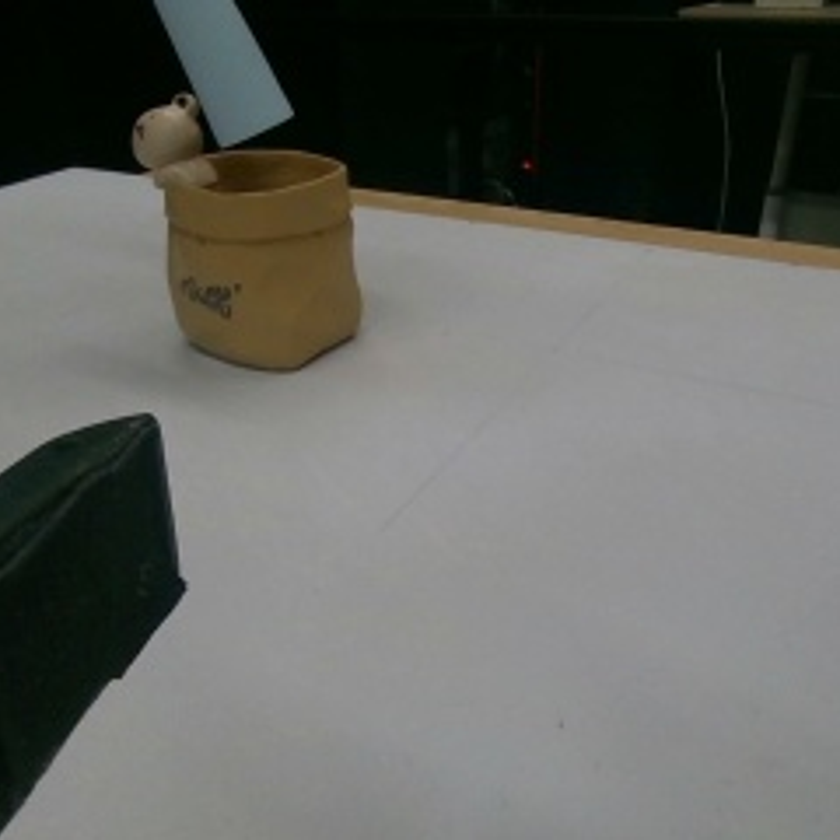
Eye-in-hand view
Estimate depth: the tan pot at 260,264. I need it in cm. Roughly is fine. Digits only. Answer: 29
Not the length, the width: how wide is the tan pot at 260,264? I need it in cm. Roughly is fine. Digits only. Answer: 8
